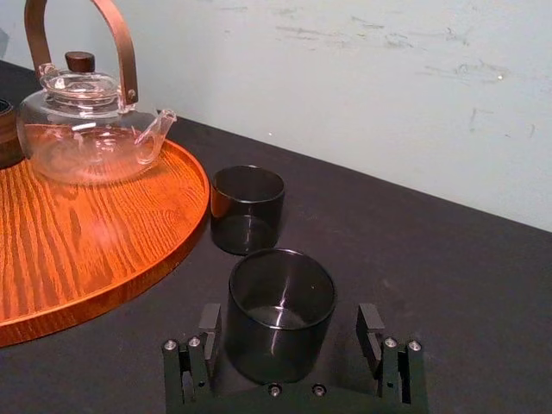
Question: How far from the camera would you say pixel (320, 113) is? Tell me briefly.
Answer: Close to 478 mm.

Question: Find the distance between pixel (310, 98) and the camera. Tell me briefly.
Answer: It's 474 mm away.

Question: Any idea how far pixel (313, 360) is from pixel (66, 285)? Tell me briefly.
Answer: Approximately 189 mm.

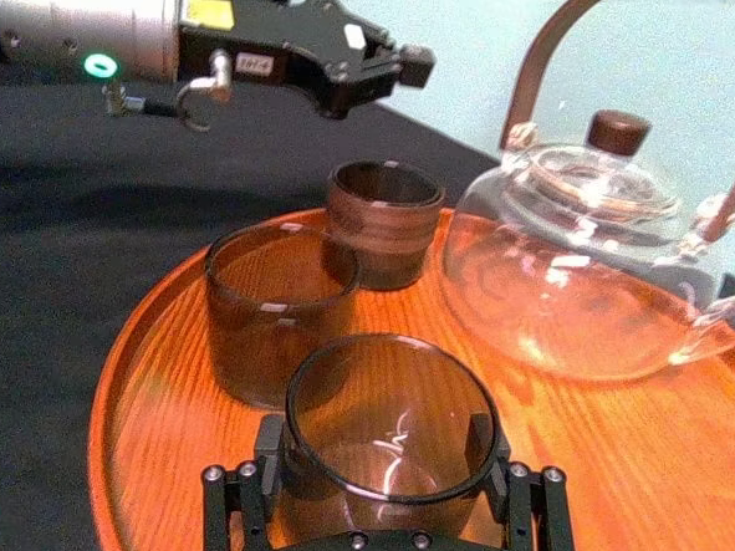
Question: How far from the camera would you say pixel (445, 134) is? Tell me briefly.
Answer: Close to 627 mm.

Question: Find the distance between pixel (228, 383) and the camera. Tell me briefly.
Answer: It's 218 mm away.

Question: Any idea how far pixel (168, 156) is from pixel (228, 383)? Tell me briefly.
Answer: Approximately 319 mm.

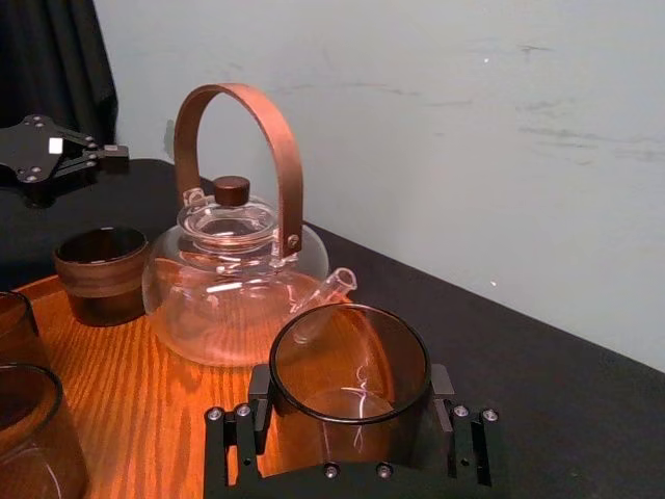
Question: How far from the camera would you say pixel (112, 30) is? Tell me briefly.
Answer: Close to 828 mm.

Question: Find the distance between pixel (572, 17) and the camera. Tell me briefly.
Answer: It's 300 mm away.

Question: Any idea how far pixel (434, 322) is from pixel (425, 15)? Tell me briefly.
Answer: Approximately 283 mm.

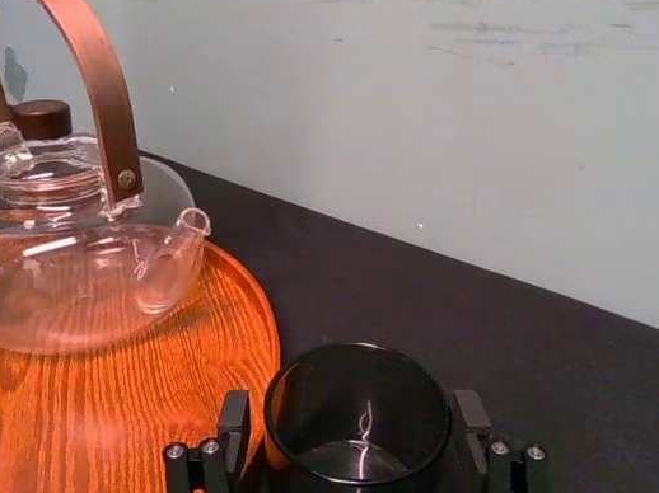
Question: How far from the camera would you say pixel (55, 231) is? Tell me briefly.
Answer: Close to 249 mm.

Question: Find the distance between pixel (624, 37) and the camera. Tell me briefly.
Answer: It's 277 mm away.

Question: Any idea how far pixel (312, 318) is from pixel (430, 299)? Tell me briefly.
Answer: Approximately 82 mm.

